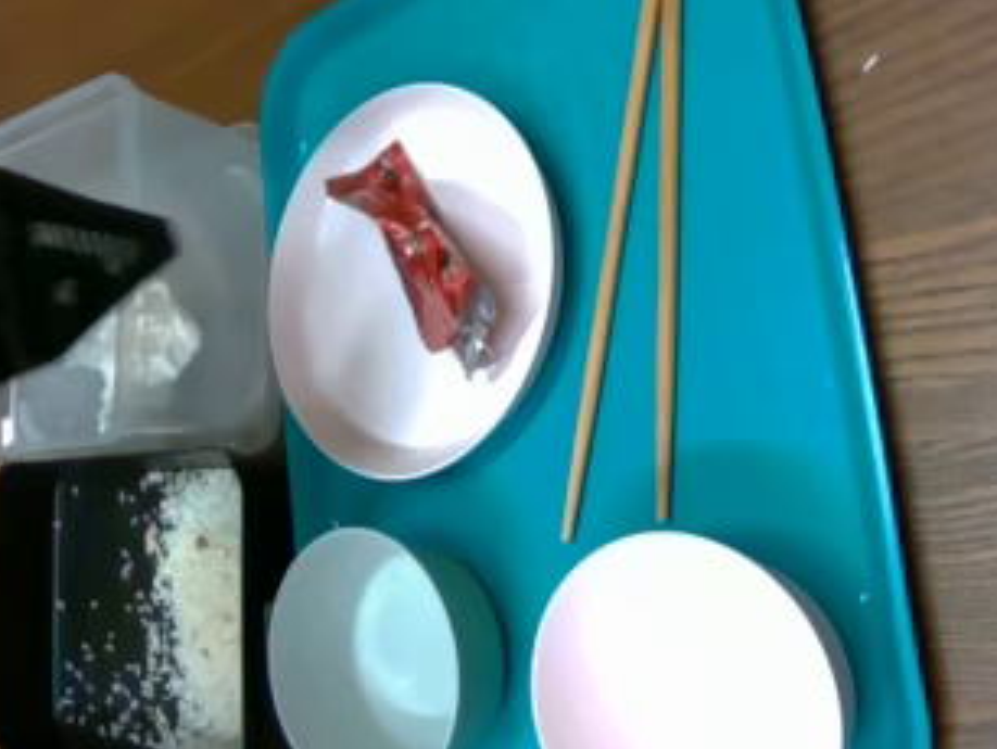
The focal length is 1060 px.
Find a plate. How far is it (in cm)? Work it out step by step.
Position in the image: (389, 405)
Opposite edges: (412, 86), (412, 477)
Size in the image = 477 - 86 = 391 px
True size ≈ 18.3 cm
Distance = focal length * true size / size in the image = 1060 * 18.3 / 391 = 49.6 cm
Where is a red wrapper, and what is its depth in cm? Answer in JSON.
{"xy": [382, 190], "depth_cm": 51.1}
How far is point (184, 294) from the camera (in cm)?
53.1
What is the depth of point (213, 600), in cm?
60.2
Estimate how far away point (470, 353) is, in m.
0.463
